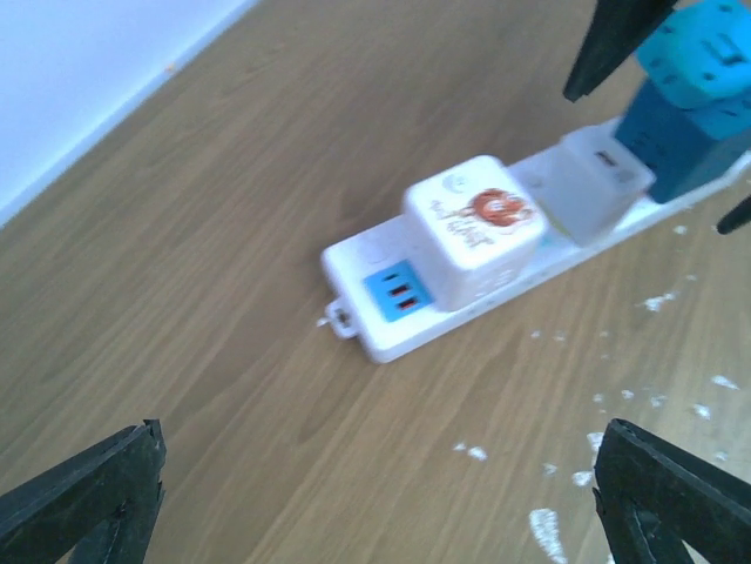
Would 'it's to the left of the white cube at (475, 228)' be a correct hint for locating the blue cube at (689, 147) in this photo? Answer: no
Is this statement false or true: the white cube at (475, 228) is not to the left of the blue cube at (689, 147)? Answer: false
